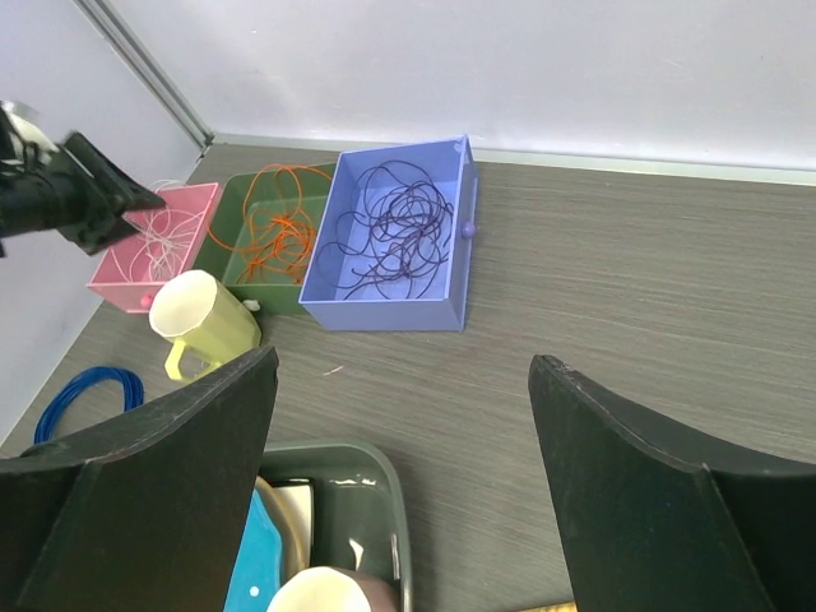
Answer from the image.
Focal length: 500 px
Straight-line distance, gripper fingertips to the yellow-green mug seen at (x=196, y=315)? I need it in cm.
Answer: 45.0 cm
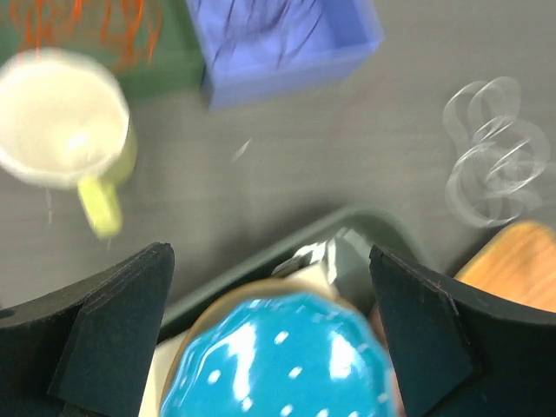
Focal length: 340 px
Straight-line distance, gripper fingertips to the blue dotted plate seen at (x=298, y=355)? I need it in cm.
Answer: 18.0 cm
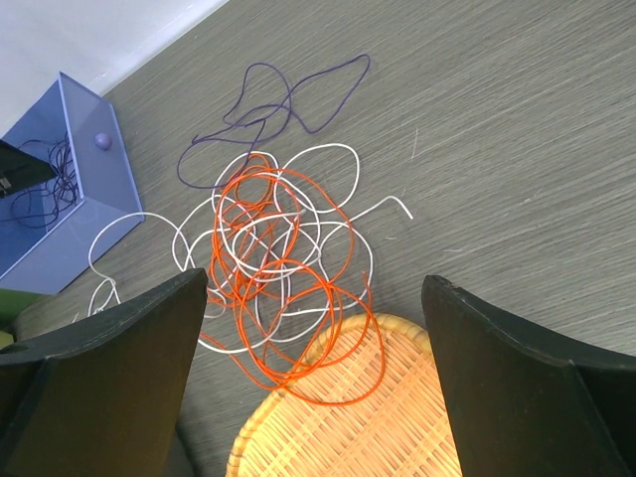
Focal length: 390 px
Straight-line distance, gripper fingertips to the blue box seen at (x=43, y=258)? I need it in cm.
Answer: 40.5 cm
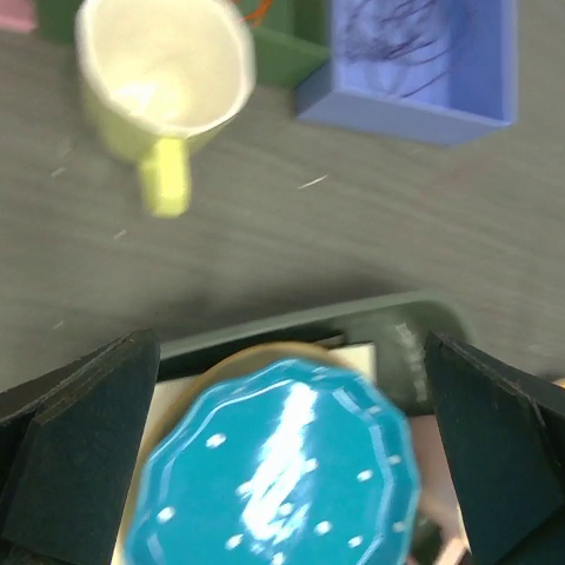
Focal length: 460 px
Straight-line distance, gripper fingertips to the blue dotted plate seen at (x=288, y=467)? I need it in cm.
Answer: 18.5 cm
